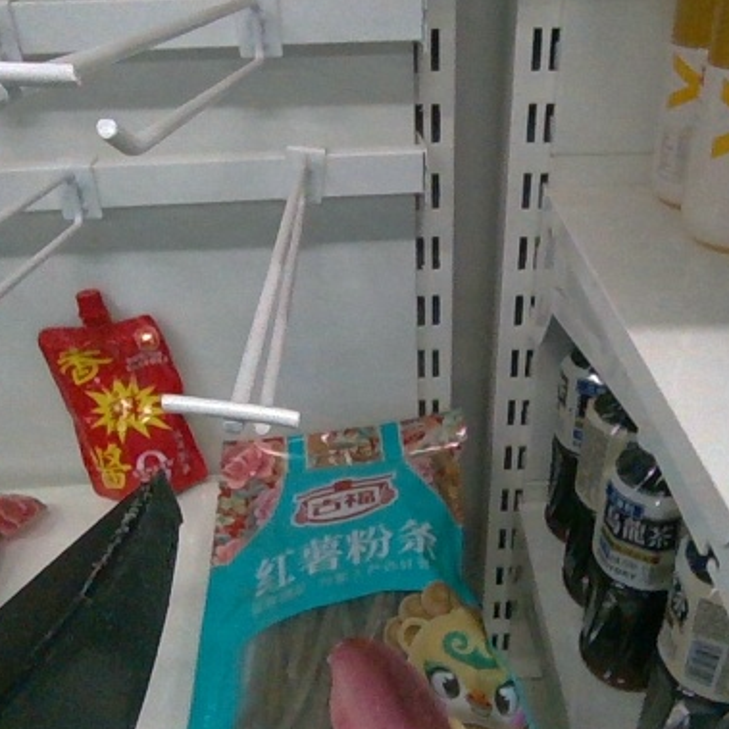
Question: Question for the scene: gripper goes 40 cm ahead in its facing direction — is the teal snack bag located at (356, 628) still beyond it? True or false?
Answer: False.

Question: gripper has to go right for the teal snack bag located at (356, 628)? True or false?
Answer: False.

Question: Tell me whether the teal snack bag located at (356, 628) is above or below the gripper axis in the wrist view, and how far. Answer in centimetres.
Answer: Down: 30.9 cm.

